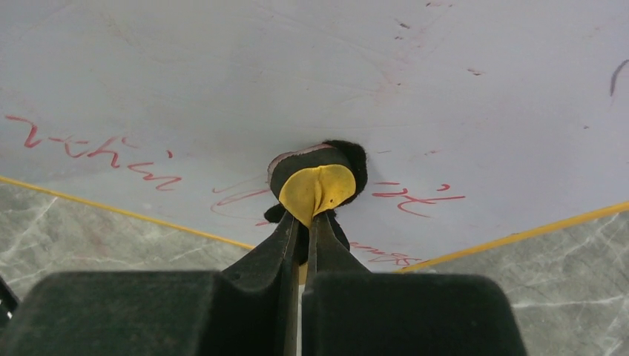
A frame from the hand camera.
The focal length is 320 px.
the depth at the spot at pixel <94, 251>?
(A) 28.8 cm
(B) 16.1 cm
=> A
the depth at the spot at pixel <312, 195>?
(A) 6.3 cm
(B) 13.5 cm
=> B
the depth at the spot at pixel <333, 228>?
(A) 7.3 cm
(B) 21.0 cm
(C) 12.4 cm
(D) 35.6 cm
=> C
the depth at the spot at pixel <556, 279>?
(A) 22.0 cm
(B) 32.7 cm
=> B
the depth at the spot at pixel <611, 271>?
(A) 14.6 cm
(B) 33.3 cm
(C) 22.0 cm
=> B
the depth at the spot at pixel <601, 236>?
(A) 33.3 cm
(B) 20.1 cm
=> A
